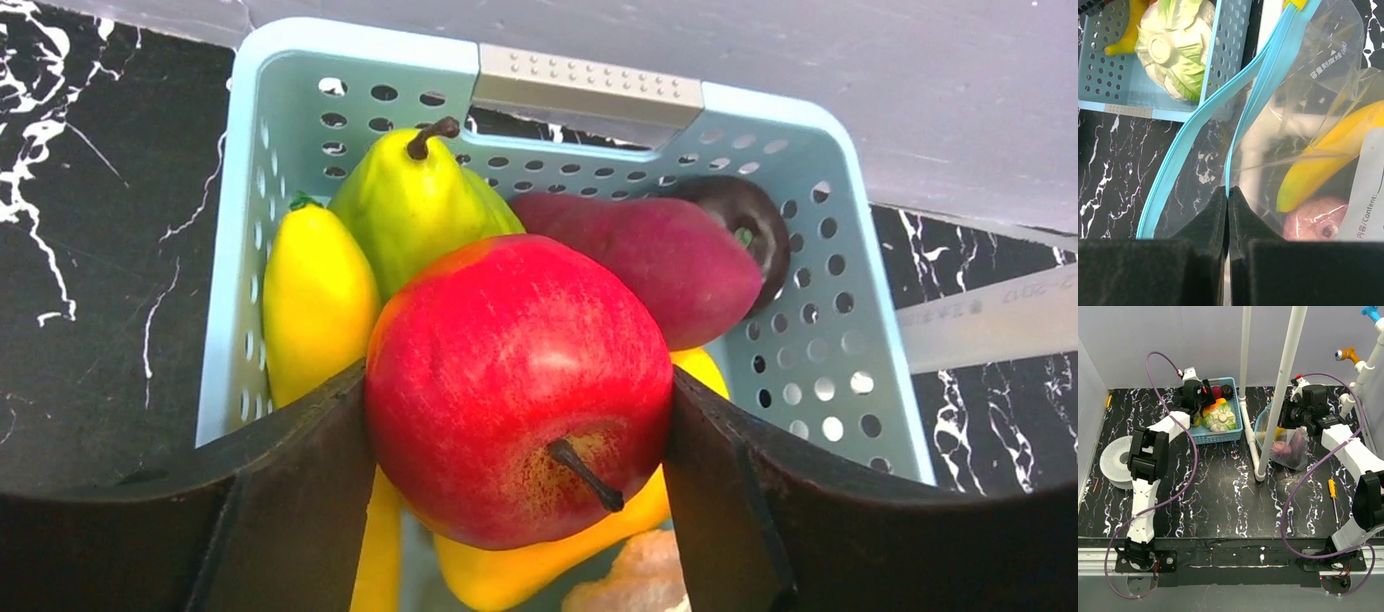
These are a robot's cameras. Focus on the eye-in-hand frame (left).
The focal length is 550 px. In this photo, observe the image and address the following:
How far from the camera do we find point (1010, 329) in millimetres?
173

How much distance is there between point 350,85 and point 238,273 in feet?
0.220

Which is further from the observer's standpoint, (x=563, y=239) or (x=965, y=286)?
(x=965, y=286)

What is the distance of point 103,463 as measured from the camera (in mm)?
178

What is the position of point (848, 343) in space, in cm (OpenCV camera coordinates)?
(12.1, 1.2, 20.8)

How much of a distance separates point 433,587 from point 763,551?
0.148 meters

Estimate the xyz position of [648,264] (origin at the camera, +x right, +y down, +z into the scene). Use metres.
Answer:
(0.036, -0.014, 0.167)

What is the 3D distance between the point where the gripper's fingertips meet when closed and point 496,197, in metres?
0.055

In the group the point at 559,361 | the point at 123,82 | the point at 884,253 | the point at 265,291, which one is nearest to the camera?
the point at 559,361

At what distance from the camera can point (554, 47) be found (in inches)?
8.87

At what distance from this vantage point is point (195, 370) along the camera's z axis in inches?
7.60

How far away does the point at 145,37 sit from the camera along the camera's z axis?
0.218 meters

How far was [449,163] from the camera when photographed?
147mm

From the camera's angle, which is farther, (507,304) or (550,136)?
(550,136)

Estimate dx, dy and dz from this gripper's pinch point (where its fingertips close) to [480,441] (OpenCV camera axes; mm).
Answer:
(-7, 6, -47)

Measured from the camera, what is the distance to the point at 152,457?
183mm

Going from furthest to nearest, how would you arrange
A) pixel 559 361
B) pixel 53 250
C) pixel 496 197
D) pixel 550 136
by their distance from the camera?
pixel 550 136
pixel 53 250
pixel 496 197
pixel 559 361

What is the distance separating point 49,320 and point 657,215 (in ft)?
0.674

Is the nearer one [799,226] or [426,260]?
[426,260]

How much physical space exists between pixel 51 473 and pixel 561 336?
0.179 m

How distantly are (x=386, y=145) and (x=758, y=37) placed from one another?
16.4 centimetres

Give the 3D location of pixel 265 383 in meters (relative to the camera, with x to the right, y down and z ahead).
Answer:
(-0.073, 0.020, 0.153)

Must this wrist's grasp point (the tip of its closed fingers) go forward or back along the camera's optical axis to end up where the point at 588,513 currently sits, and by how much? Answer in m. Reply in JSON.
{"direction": "back", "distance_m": 0.032}

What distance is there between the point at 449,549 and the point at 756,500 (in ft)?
0.347

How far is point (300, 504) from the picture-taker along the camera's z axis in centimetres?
8.9

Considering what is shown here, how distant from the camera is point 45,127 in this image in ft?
0.651

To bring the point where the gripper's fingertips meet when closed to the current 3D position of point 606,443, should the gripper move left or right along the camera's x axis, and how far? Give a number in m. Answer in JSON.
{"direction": "right", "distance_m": 0.018}
